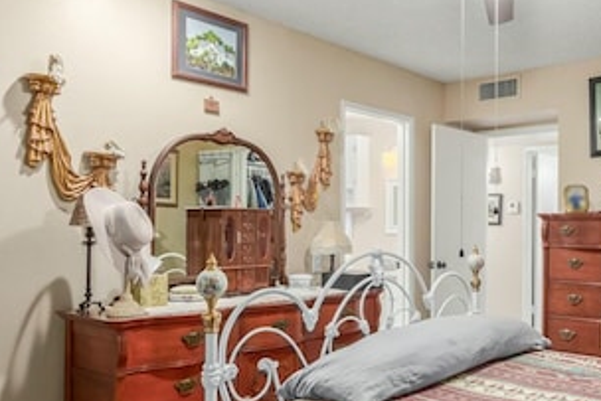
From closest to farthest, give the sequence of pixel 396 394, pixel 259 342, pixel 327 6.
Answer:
1. pixel 396 394
2. pixel 259 342
3. pixel 327 6

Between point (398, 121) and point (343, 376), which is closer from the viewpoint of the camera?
point (343, 376)

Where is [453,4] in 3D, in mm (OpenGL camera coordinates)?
(910, 1151, -3497)

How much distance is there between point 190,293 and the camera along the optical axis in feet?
10.9

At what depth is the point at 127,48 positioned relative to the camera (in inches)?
133

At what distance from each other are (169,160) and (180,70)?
521mm

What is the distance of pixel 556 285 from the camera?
4.01m

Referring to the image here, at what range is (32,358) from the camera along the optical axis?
3023mm

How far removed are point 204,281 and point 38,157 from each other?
1.50m

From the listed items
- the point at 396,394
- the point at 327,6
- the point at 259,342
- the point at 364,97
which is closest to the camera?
the point at 396,394

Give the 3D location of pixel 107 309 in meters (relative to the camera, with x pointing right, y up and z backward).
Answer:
(-0.83, -0.49, -2.90)

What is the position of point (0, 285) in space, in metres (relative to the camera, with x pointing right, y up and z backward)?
(-1.28, -0.38, -2.94)

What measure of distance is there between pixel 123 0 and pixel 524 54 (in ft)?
9.16

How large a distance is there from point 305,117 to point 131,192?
1342 millimetres

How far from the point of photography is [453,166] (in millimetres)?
5104

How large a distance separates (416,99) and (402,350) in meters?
3.52

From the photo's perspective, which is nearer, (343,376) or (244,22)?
(343,376)

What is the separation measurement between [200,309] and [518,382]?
1.58m

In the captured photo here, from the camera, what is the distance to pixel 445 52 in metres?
4.47

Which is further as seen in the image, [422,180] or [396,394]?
[422,180]

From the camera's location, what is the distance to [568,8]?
3442 mm

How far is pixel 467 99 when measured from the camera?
529 centimetres

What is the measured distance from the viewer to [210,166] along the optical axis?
3.64 meters
